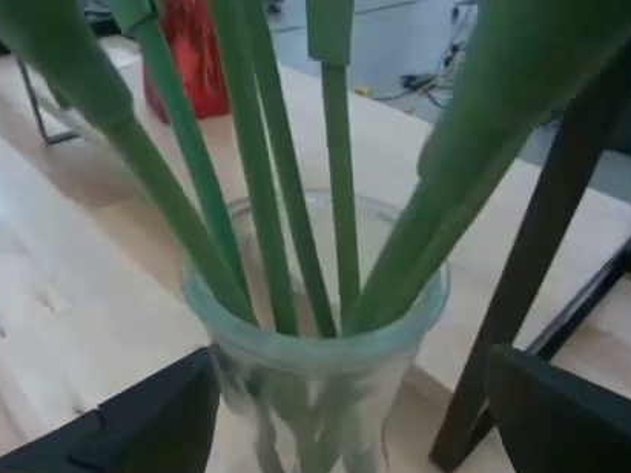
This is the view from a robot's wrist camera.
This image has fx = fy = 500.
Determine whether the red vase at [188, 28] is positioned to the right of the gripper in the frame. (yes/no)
no
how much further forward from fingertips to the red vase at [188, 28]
26.8 centimeters
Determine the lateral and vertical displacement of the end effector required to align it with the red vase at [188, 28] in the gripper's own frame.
left by 9.0 centimeters, then up by 9.5 centimeters
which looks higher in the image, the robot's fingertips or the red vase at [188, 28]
the red vase at [188, 28]
